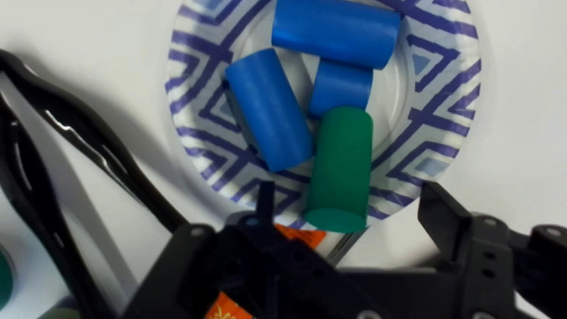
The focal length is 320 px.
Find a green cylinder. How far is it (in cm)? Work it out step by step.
Position in the image: (340, 173)
Edge pixels: (334, 232), (345, 107)
Apparent size = sqrt((345 - 334)**2 + (232 - 107)**2) = 125 px
Actual size ~ 6.3 cm
Distance = focal length * actual size / apparent size = 320 * 6.3 / 125 = 16.1 cm
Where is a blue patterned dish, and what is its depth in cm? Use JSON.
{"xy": [443, 84], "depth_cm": 16.4}
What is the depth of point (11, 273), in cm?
20.9
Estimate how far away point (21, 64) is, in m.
0.186
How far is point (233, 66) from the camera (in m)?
0.163
